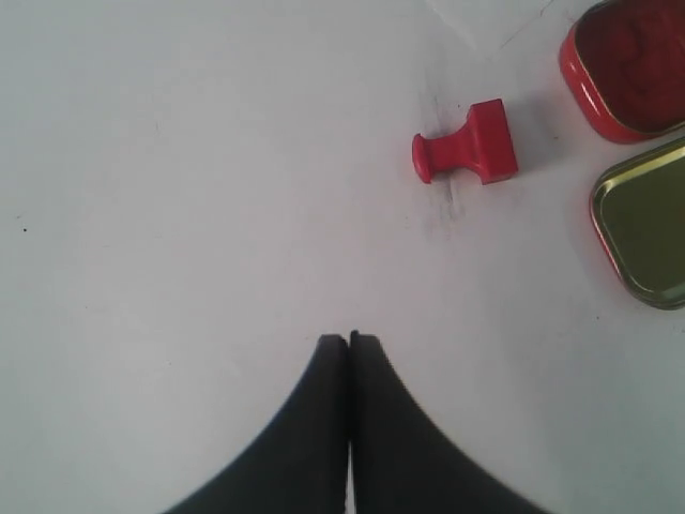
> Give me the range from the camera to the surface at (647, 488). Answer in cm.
Estimated at 27.8cm.
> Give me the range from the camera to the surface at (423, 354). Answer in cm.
Estimated at 28.6cm.
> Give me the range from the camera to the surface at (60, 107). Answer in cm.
Estimated at 30.8cm.
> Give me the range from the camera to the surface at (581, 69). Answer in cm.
Estimated at 29.4cm.
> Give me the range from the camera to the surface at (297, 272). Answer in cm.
Estimated at 29.2cm.
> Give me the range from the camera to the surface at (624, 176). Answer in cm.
Estimated at 30.5cm.
